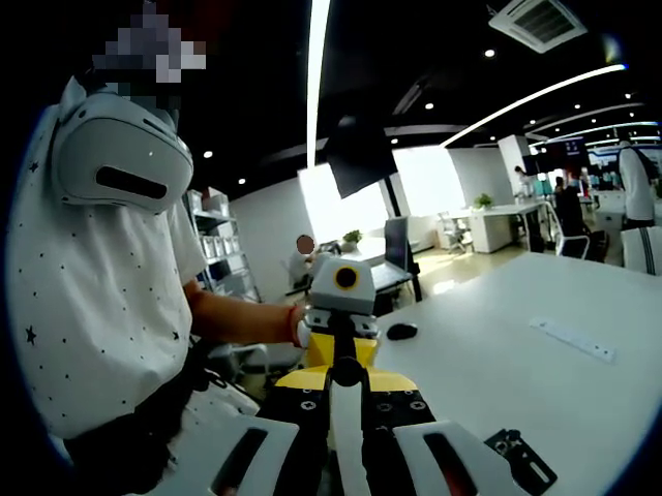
distance to the point at (302, 224) minus distance to the point at (479, 265) (meters): 1.10
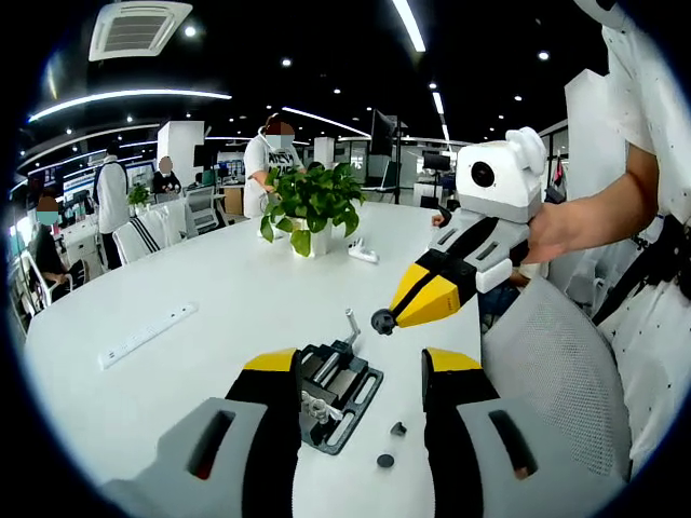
distance to the point at (241, 274) minus distance to the point at (252, 315) (meters): 0.17
